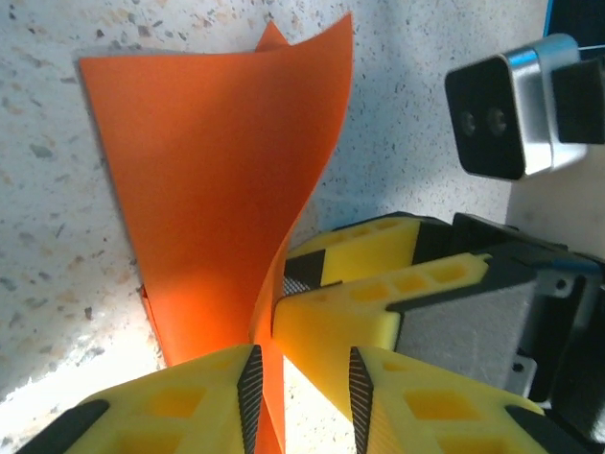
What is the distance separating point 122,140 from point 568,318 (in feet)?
0.43

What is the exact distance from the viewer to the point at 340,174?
17.7 centimetres

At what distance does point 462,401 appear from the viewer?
6.5 cm

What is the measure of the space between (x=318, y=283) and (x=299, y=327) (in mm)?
41

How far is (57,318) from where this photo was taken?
9.2cm

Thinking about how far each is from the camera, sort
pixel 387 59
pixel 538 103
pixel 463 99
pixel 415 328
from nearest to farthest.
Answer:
pixel 415 328
pixel 538 103
pixel 463 99
pixel 387 59

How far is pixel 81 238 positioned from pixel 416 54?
8.01 inches

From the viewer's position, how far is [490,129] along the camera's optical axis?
0.423 ft

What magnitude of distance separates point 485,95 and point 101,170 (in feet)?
0.40

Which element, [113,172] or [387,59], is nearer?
[113,172]

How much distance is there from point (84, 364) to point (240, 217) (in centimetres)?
6.2

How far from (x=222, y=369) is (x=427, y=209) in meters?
0.22

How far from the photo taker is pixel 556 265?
0.328 feet

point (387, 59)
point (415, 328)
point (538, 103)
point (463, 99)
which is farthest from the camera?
point (387, 59)

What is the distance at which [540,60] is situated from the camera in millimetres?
109

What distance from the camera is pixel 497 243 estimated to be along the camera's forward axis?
0.14 m

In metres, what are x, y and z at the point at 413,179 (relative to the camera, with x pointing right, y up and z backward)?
(0.072, 0.030, -0.241)

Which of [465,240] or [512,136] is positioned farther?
[465,240]

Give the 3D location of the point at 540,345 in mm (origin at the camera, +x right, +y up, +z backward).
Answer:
(71, -35, -111)

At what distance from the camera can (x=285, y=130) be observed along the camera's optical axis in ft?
0.43

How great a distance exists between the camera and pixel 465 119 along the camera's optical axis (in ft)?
0.46

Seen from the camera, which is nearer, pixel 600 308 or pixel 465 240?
pixel 600 308

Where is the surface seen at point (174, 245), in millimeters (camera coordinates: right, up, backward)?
(-39, -5, -112)
